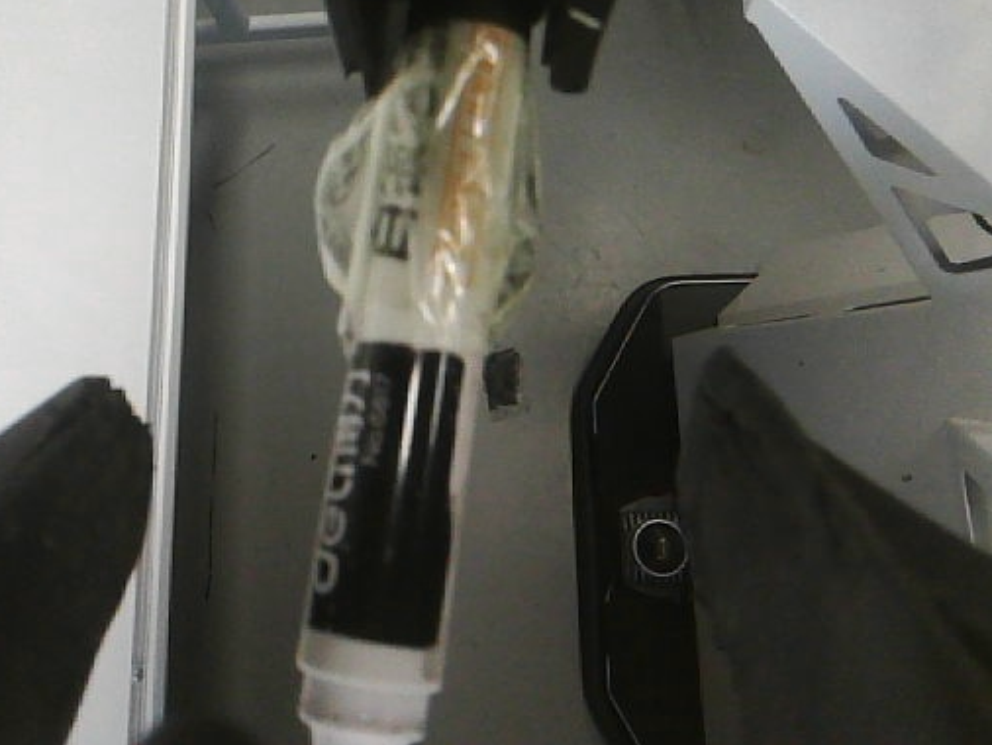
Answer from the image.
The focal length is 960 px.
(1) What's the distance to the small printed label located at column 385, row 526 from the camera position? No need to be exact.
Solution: roughly 10 centimetres
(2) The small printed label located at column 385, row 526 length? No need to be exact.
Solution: roughly 3 centimetres
